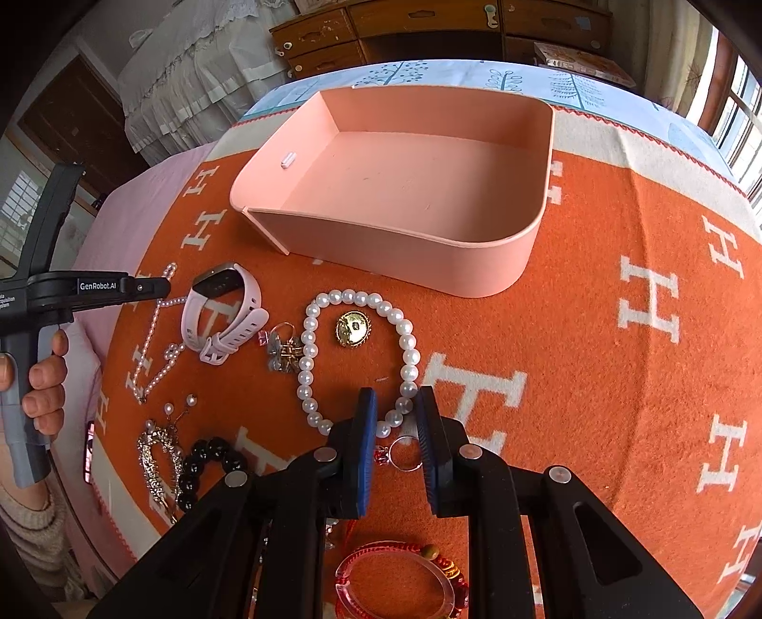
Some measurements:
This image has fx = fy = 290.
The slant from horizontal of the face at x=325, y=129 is 86°.
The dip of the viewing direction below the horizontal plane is 62°.
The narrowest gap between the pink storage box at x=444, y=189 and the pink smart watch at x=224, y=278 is 23 mm.
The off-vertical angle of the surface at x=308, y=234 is 0°.
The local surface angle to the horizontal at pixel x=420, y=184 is 0°.
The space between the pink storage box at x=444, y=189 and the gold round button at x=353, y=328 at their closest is 21 mm.
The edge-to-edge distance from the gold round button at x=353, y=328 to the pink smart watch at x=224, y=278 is 43 mm.
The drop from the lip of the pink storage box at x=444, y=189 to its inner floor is 44 mm.
